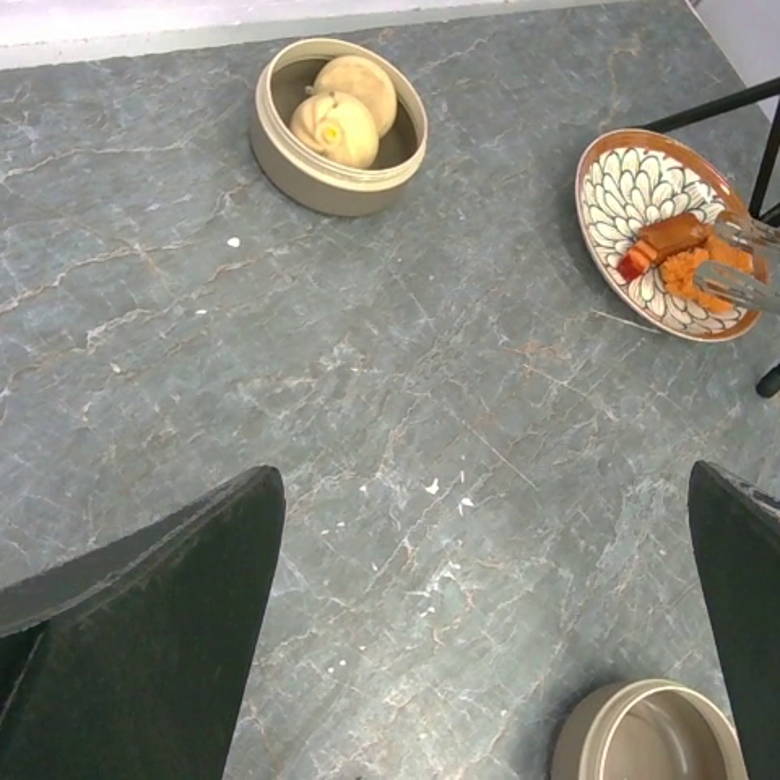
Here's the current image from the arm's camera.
### How long is a straight line from the fingertips to the food at (x=330, y=122)?
Estimated at 37.7 centimeters.

